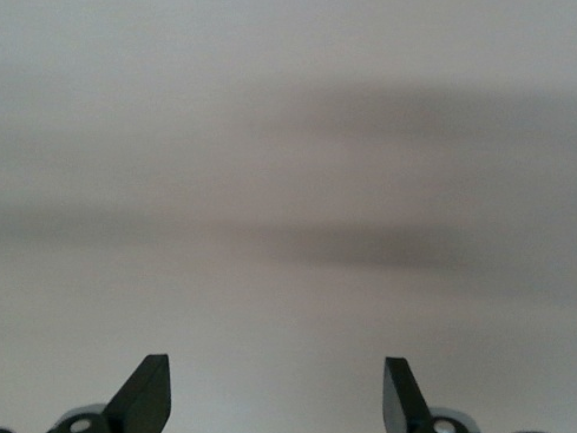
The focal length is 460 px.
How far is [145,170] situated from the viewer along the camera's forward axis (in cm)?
31.8

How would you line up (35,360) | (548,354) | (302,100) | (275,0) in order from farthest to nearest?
(35,360) → (548,354) → (302,100) → (275,0)

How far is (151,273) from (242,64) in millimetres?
170

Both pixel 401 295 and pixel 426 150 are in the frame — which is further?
pixel 401 295

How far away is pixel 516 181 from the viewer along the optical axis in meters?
0.31

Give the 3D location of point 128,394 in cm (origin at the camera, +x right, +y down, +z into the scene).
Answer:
(-4.4, 4.9, 12.9)

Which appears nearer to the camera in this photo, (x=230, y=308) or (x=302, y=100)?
(x=302, y=100)

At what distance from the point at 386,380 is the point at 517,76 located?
8.91 inches

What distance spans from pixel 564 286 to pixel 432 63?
0.658ft

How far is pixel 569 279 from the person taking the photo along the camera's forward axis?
33.4 cm

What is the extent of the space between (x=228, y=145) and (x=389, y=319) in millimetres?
182

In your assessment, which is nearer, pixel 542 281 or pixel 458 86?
pixel 458 86

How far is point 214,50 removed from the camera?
28.4 cm

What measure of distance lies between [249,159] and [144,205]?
0.275 feet

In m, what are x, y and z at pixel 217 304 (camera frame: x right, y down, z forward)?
(-0.054, 0.068, 0.359)

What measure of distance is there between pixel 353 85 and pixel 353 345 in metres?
0.20

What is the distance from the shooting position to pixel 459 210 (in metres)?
0.32

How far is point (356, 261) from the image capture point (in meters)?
0.34

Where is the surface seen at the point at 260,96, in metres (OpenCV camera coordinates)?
(-0.018, -0.077, 0.293)

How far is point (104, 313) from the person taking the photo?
1.204ft

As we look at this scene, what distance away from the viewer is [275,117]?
0.977ft

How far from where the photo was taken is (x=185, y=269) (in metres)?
0.35

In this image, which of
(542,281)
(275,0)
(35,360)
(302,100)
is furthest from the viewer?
(35,360)
